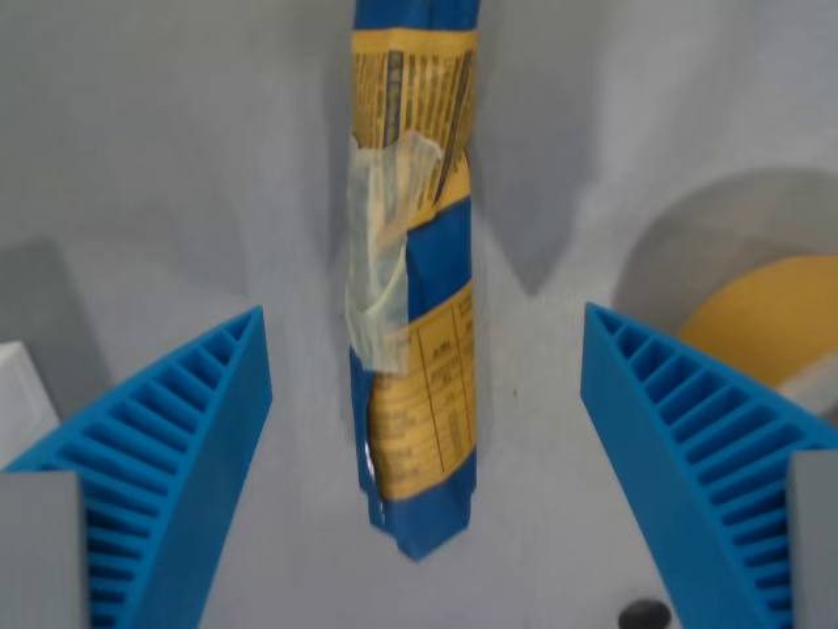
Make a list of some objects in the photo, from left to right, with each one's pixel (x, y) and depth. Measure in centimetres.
blue and yellow wrapper: [415, 427]; 20.6 cm
yellow round object: [773, 321]; 20.5 cm

